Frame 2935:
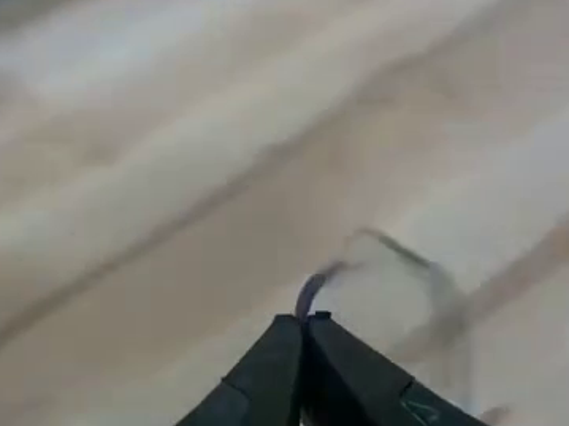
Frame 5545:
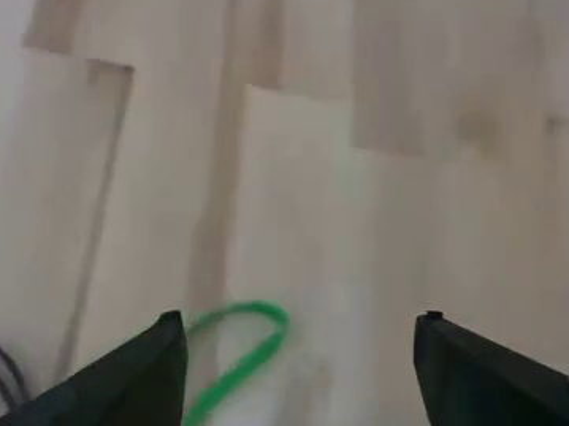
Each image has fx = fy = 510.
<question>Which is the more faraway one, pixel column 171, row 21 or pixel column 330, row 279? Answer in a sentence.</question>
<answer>Comparing how far pixel column 171, row 21 and pixel column 330, row 279 are from the camera, the farther is pixel column 171, row 21.</answer>
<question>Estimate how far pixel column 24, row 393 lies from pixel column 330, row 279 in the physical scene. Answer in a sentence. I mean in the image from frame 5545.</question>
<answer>Between pixel column 330, row 279 and pixel column 24, row 393, the distance is 4.0 inches.</answer>
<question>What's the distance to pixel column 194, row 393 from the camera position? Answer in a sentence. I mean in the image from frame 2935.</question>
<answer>From where the picture was taken, pixel column 194, row 393 is about 8.1 inches away.</answer>
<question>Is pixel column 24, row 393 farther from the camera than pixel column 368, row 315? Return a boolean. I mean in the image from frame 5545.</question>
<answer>false</answer>
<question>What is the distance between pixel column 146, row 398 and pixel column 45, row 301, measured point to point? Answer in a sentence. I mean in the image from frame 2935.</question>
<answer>Going straight from pixel column 146, row 398 to pixel column 45, row 301 covers 2.3 inches.</answer>
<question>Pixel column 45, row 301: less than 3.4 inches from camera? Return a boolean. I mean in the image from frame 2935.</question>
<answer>false</answer>
